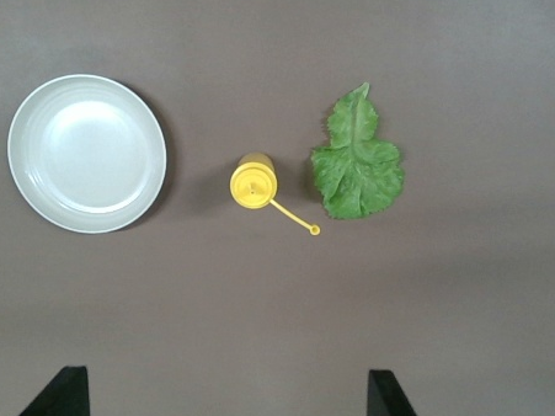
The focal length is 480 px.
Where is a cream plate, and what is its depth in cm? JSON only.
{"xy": [86, 143], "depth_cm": 60.7}
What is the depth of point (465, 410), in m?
0.694
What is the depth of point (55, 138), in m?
0.604
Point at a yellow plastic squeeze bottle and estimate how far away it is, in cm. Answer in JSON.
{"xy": [254, 180], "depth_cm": 47.0}
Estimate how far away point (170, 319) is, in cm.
66.4
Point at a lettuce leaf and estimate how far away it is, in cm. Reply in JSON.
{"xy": [357, 171], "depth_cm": 60.8}
